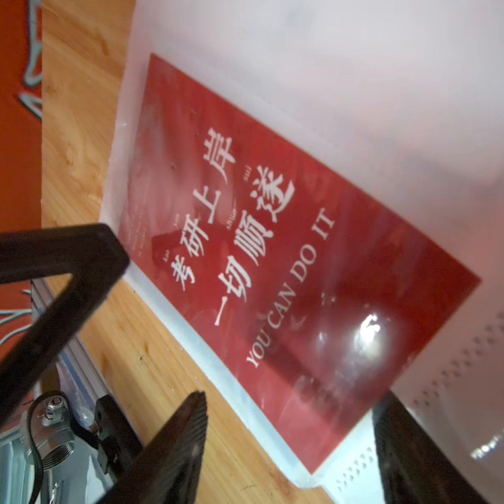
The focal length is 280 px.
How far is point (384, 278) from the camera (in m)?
0.095
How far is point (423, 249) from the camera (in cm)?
8.7
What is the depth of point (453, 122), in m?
0.074
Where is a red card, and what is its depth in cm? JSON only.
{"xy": [312, 287], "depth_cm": 10.9}
